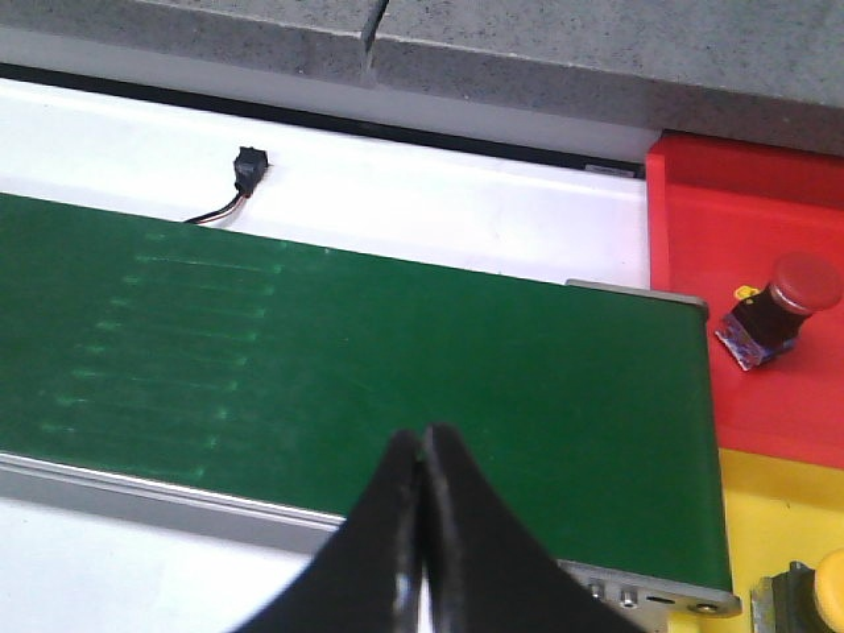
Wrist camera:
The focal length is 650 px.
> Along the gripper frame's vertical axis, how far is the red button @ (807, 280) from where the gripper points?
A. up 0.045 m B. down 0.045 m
B. down 0.045 m
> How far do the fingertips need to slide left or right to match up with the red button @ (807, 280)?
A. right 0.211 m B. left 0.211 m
A. right 0.211 m
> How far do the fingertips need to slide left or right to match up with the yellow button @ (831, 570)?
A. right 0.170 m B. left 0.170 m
A. right 0.170 m
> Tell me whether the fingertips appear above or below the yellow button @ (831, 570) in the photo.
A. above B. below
A. above
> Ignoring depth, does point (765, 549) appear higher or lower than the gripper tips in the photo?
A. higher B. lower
B. lower
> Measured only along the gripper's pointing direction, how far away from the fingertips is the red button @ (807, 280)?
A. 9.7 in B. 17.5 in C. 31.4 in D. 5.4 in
A. 9.7 in
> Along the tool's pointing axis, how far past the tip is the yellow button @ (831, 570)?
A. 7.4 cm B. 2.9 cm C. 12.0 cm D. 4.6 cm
C. 12.0 cm
